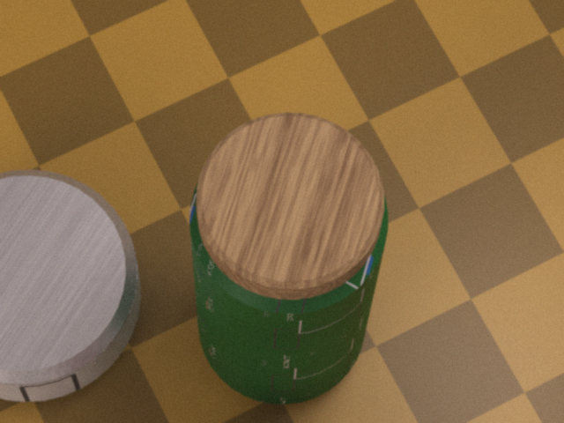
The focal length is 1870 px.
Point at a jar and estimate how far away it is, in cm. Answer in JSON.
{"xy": [286, 255], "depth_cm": 58.4}
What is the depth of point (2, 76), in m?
0.764
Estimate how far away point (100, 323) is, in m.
0.693
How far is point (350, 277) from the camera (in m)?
0.594
